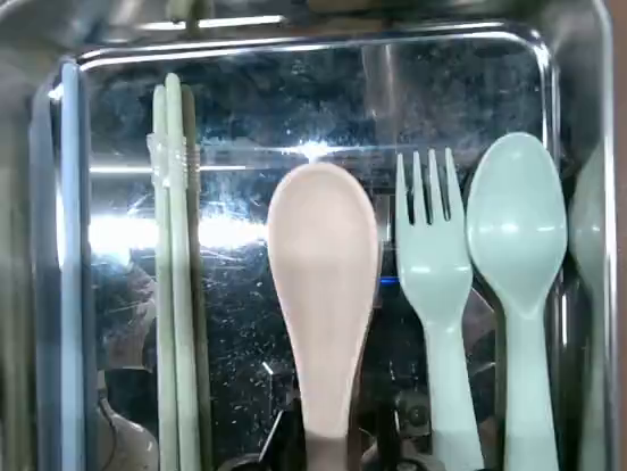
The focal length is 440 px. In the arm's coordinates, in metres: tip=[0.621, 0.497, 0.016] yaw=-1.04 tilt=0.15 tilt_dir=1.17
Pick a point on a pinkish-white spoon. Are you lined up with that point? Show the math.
Pinkish-white spoon: at (322, 274)
Spot straight below the gripper: (340, 429)
Error right in the picture ≈ -0.003 m
Error up in the picture ≈ 0.055 m
Picture right, in the arm's axes = (cos(yaw), sin(yaw)) = (cos(-1.04), sin(-1.04)) = (0.506, -0.862)
Picture up, in the arm's axes = (-sin(yaw), cos(yaw)) = (0.862, 0.506)
Move = error right · picture right + error up · picture up = -0.003 · (0.506, -0.862) + 0.055 · (0.862, 0.506) = (0.046, 0.030) m
New position = tip + move = (0.621, 0.497) + (0.046, 0.030) = (0.667, 0.527) m
Length of the move = √(0.046² + 0.030²) = 0.055 m
Lined up (within 0.02 m)? 0.055 ≥ 0.02, so no
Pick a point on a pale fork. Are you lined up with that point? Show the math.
Pale fork: at (436, 297)
Spot straight below the gripper: (340, 429)
Error right in the picture ≈ 0.034 m
Error up in the picture ≈ 0.047 m
Picture right, in the arm's axes = (cos(yaw), sin(yaw)) = (cos(-1.04), sin(-1.04)) = (0.506, -0.862)
Picture up, in the arm's axes = (-sin(yaw), cos(yaw)) = (0.862, 0.506)
Move = error right · picture right + error up · picture up = 0.034 · (0.506, -0.862) + 0.047 · (0.862, 0.506) = (0.058, -0.006) m
New position = tip + move = (0.621, 0.497) + (0.058, -0.006) = (0.679, 0.491) m
Length of the move = √(0.058² + (-0.006)²) = 0.058 m
Lined up (within 0.02 m)? 0.058 ≥ 0.02, so no
